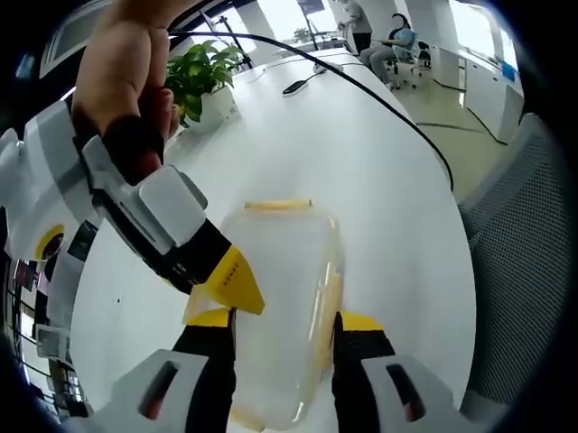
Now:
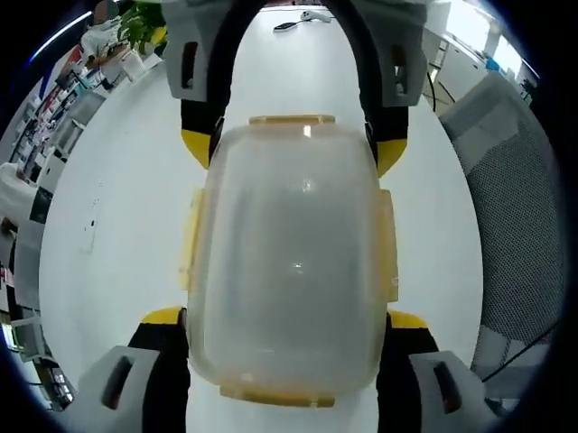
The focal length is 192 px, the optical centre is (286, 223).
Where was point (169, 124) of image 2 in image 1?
hidden
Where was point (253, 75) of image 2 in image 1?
[244, 176]
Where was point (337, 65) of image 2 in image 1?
[333, 149]
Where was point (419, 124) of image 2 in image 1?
[424, 234]
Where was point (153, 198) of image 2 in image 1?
[159, 306]
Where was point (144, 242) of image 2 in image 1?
[153, 337]
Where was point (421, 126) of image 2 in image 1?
[426, 237]
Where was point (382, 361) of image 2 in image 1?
on the gripper
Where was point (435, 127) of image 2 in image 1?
[449, 229]
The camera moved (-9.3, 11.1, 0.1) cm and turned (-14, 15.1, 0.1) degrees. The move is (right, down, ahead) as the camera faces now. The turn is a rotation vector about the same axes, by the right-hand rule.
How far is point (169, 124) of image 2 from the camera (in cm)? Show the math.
Match in image 1: hidden, so can't triangulate
Estimated depth: about 24.6 cm
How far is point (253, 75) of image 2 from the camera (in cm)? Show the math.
Match in image 1: (244, 176)
Lens distortion: too large to triangulate
Estimated depth: about 26.5 cm
